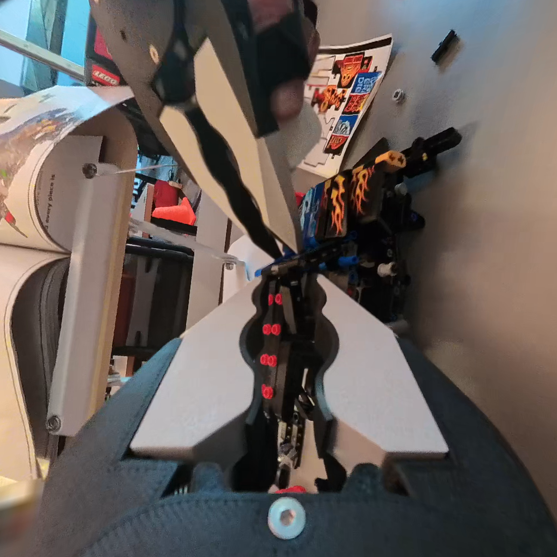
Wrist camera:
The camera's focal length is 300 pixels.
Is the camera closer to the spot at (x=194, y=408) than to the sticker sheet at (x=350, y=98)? yes
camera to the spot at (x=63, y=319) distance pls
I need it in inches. 8.9 inches
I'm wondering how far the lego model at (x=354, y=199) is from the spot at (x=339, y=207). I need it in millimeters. 8 millimeters
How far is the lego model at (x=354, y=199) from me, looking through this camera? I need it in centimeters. 16.2 centimeters
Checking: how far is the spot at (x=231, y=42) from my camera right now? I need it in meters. 0.129 meters
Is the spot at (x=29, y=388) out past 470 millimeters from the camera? no
